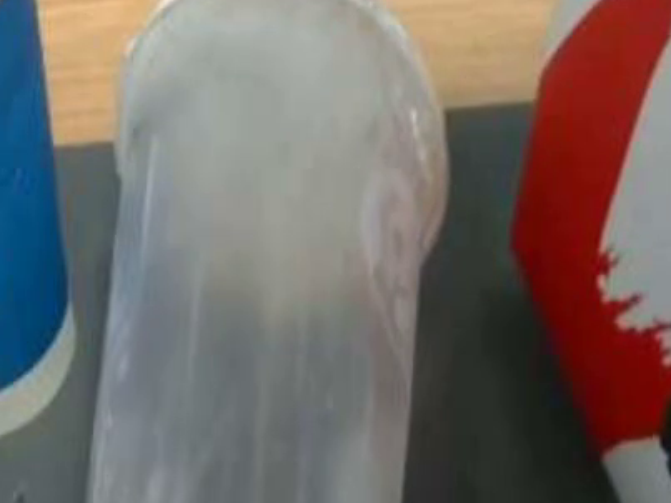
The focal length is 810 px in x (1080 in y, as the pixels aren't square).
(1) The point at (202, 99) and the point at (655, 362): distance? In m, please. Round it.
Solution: I'd say 0.10 m.
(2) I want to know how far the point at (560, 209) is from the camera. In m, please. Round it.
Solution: Roughly 0.21 m.
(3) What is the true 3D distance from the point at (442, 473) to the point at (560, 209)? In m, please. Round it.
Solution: That's roughly 0.06 m.
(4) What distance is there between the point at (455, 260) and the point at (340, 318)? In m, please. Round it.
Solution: It comes to 0.11 m.
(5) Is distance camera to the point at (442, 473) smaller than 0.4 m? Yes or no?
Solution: yes
